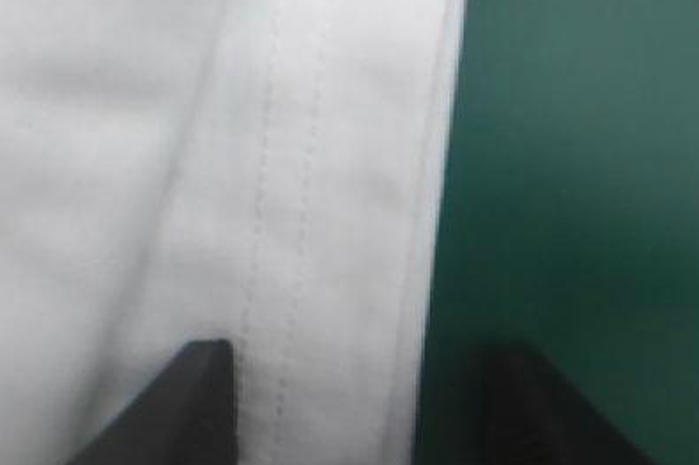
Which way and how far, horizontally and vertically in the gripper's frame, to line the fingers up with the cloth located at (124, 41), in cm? left by 3.0; up by 5.0
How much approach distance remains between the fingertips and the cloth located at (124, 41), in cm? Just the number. 0.8
